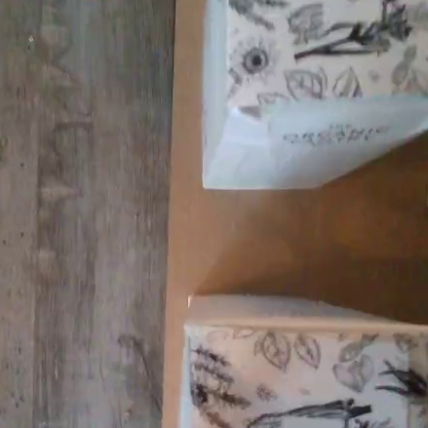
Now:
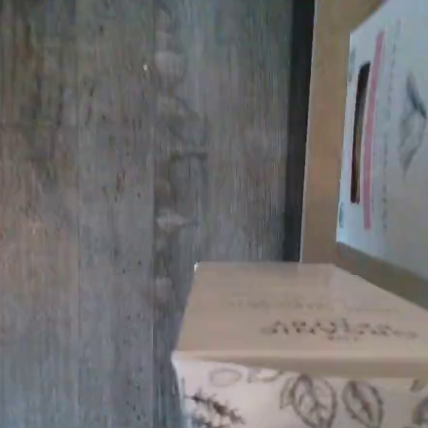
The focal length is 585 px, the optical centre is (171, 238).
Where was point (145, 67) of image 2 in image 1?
[31, 39]
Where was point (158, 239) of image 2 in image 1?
[42, 209]
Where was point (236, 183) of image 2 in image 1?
[122, 153]
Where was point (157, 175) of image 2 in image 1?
[41, 143]
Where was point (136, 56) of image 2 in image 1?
[21, 27]
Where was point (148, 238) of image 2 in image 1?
[31, 208]
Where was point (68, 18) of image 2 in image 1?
out of view
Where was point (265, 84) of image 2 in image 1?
[150, 56]
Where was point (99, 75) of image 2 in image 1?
out of view
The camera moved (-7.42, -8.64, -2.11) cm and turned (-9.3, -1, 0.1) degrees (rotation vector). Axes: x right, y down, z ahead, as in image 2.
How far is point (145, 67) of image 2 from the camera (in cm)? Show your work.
Match in image 1: (31, 39)
Lens distortion: small
Corrected for the turn = (31, 39) rotated by (9.3, 1, -0.1) degrees = (32, -73)
Parallax in y = -73 - 67 = -140 px
Pixels from centre = -73 - 238 = -311 px
Depth = (focal length * move down - pixels from centre * move ahead) / parallax = (585 * (-8.64) - (-311) * (-2.11)) / (-140) = (-5054.4 - 656.21) / (-140) = -5710.61 / (-140) = 40.8 cm
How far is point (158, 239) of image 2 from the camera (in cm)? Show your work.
Match in image 1: (42, 209)
Lens distortion: small
Corrected for the turn = (42, 209) rotated by (9.3, 1, -0.1) degrees = (50, 113)
Parallax in y = 113 - 239 = -126 px
Pixels from centre = 113 - 238 = -125 px
Depth = (focal length * move down - pixels from centre * move ahead) / parallax = (585 * (-8.64) - (-125) * (-2.11)) / (-126) = (-5054.4 - 263.75) / (-126) = -5318.15 / (-126) = 42.2 cm
